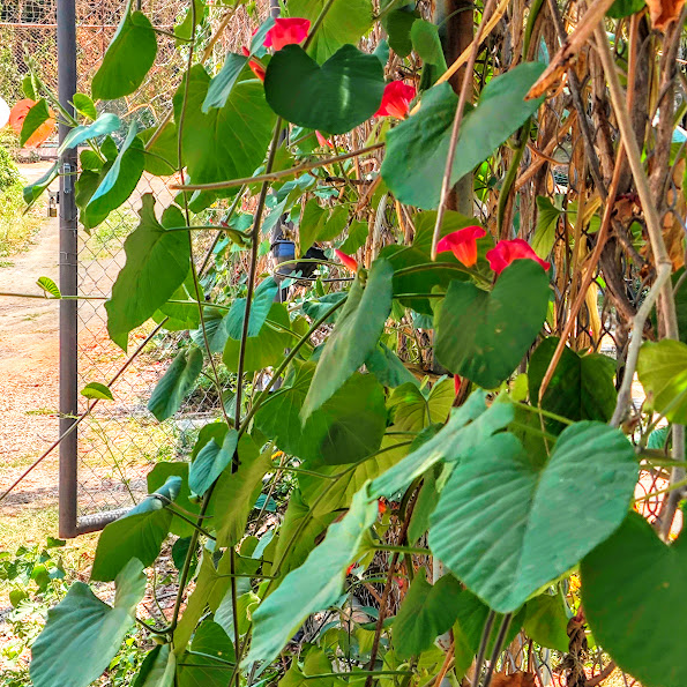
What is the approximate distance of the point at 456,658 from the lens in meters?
0.61

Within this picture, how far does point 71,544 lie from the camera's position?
8.00 feet

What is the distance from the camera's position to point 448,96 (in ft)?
1.54

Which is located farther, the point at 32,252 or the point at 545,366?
the point at 32,252

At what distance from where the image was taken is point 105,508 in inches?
107

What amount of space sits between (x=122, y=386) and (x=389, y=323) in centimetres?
286

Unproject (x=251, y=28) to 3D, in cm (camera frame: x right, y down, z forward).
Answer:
(-23, -80, 210)

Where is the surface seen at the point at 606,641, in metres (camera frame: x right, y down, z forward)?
(0.09, 0.10, 0.29)

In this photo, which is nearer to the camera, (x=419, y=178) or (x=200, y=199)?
(x=419, y=178)

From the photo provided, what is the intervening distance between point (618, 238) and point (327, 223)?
0.62 m

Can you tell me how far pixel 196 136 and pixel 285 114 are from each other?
0.22 meters

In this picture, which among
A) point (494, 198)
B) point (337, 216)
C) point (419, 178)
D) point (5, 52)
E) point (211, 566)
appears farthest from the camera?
point (5, 52)

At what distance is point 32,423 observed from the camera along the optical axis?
3.52 m

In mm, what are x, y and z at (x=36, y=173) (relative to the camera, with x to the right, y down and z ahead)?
(-2577, -1424, 6969)

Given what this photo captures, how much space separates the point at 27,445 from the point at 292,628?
3232 mm

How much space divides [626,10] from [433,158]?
0.54ft

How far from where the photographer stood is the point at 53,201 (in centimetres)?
222

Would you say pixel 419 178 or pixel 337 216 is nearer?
pixel 419 178

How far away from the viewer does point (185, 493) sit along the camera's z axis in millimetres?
782

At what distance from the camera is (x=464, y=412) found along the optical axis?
0.33 m

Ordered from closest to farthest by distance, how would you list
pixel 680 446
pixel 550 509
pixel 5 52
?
pixel 550 509 < pixel 680 446 < pixel 5 52

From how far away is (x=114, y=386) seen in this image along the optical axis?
3806 millimetres

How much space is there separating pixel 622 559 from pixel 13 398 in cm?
384
